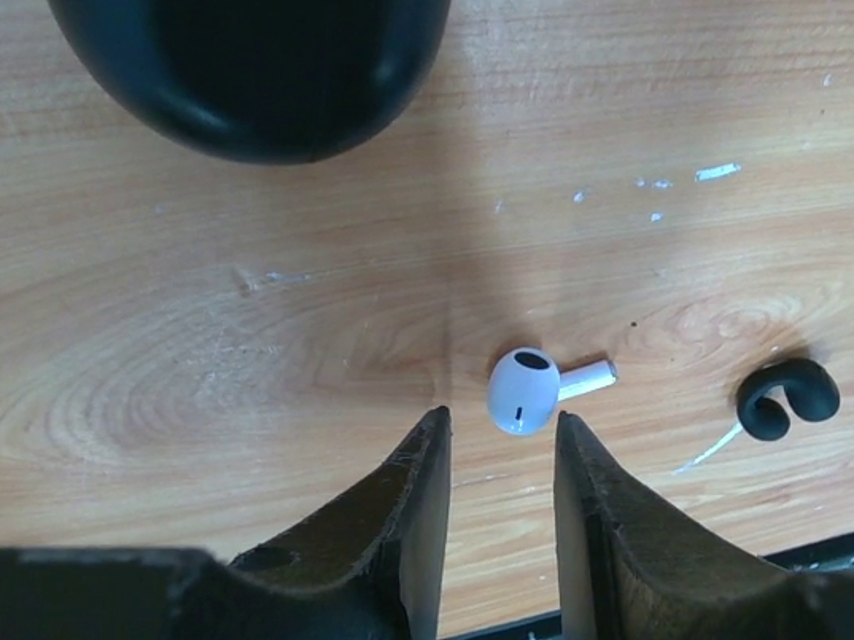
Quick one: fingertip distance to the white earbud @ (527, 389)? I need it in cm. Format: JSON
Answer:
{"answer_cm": 1.1}
